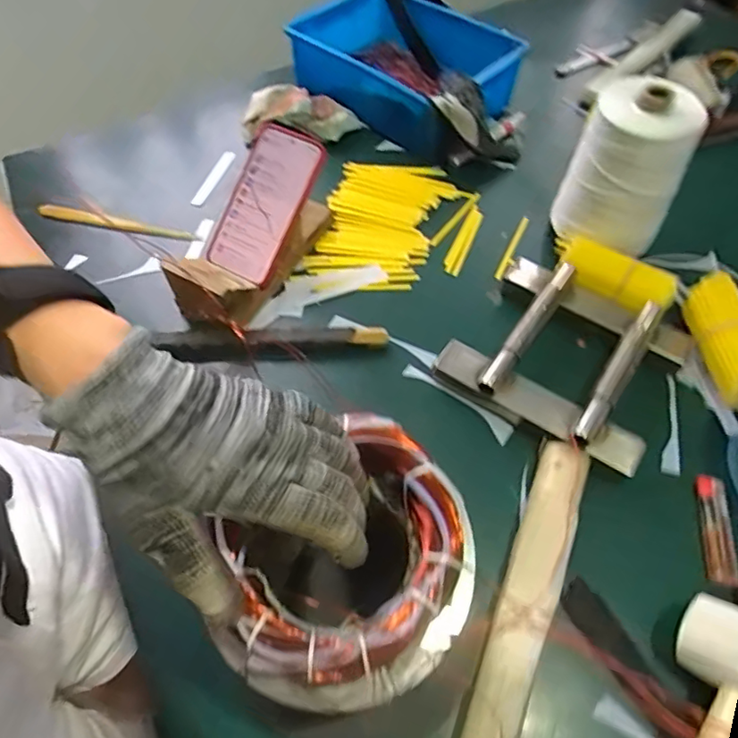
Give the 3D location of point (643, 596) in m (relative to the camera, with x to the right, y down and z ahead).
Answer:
(0.215, 0.178, 0.442)

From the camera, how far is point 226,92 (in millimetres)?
1404

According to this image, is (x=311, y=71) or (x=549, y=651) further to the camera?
(x=311, y=71)

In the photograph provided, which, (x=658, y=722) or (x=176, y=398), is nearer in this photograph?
(x=176, y=398)

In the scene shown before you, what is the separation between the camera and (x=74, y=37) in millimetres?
1649

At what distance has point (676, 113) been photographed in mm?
537

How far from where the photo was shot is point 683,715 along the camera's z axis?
0.396m

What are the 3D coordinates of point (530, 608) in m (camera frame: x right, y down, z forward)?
(0.119, 0.177, 0.415)

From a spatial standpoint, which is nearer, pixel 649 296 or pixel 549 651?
pixel 549 651

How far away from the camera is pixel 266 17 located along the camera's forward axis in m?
1.223

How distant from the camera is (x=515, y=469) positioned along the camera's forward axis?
51.1 centimetres

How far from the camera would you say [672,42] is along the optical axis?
905 millimetres

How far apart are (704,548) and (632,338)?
0.640 ft

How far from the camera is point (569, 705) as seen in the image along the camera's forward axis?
0.405 m

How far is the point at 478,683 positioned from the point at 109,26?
1.870m

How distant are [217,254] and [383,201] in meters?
0.216

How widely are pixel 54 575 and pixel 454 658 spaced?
28.8cm

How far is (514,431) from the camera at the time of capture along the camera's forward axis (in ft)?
1.713

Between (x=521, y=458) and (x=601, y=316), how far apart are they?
166 mm

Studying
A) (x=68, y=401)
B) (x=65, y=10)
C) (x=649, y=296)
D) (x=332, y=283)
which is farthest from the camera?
(x=65, y=10)

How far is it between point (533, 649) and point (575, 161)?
0.464m

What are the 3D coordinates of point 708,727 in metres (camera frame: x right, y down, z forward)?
(0.222, 0.234, 0.368)

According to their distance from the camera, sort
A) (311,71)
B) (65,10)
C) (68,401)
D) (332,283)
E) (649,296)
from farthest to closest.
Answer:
(65,10)
(311,71)
(332,283)
(649,296)
(68,401)
